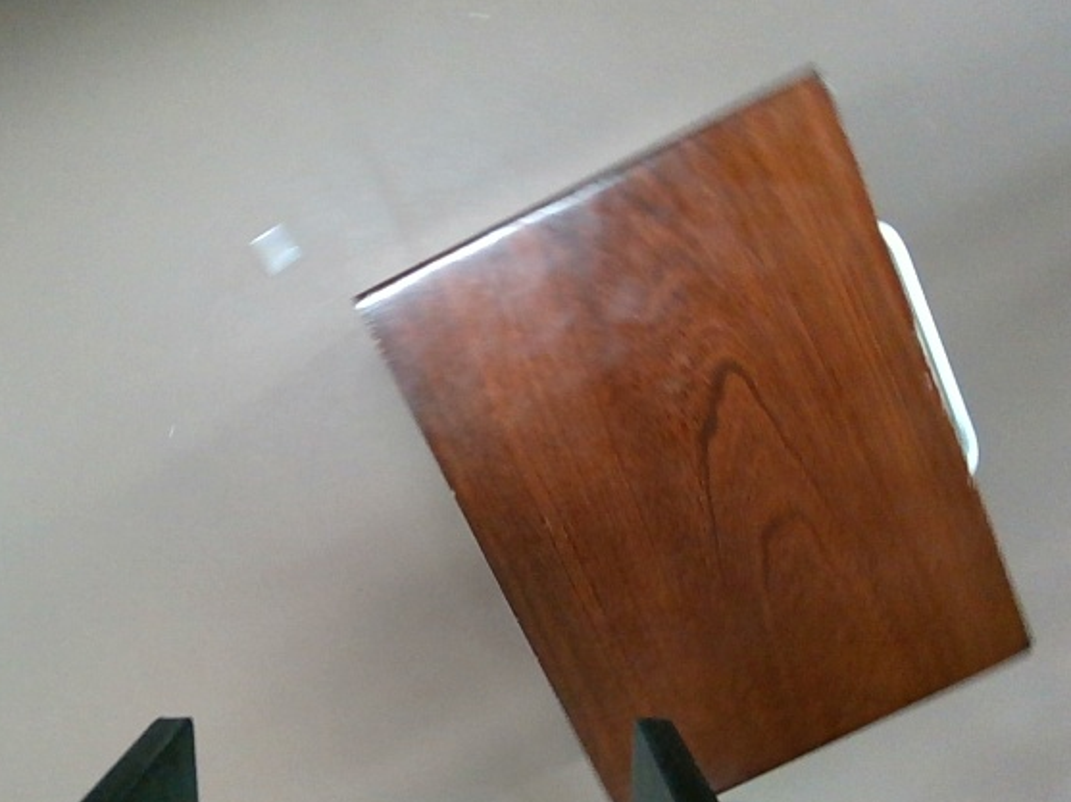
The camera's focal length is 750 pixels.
Operator: how wide would u say the box near (706, 427) is
Robot: Just about 25.3 centimeters.
